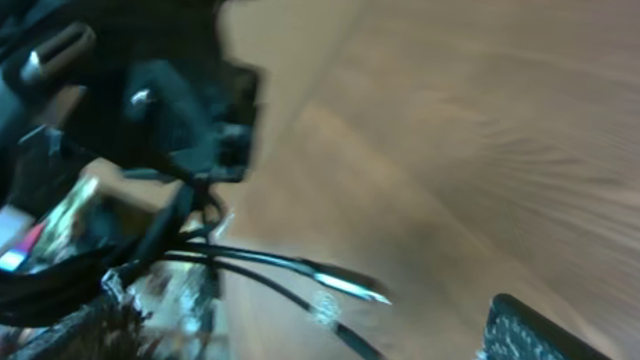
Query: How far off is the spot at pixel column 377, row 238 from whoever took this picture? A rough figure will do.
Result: 632 millimetres.
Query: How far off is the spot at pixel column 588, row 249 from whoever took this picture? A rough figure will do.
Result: 410 millimetres.
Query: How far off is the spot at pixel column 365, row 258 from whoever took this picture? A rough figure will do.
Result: 636 millimetres.
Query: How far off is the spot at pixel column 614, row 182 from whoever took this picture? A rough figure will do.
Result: 415 millimetres.
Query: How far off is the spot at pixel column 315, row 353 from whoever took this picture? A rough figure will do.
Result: 632 millimetres.
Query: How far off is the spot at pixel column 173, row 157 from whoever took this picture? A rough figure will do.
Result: 205 millimetres.
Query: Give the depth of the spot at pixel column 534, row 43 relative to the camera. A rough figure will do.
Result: 559 millimetres.
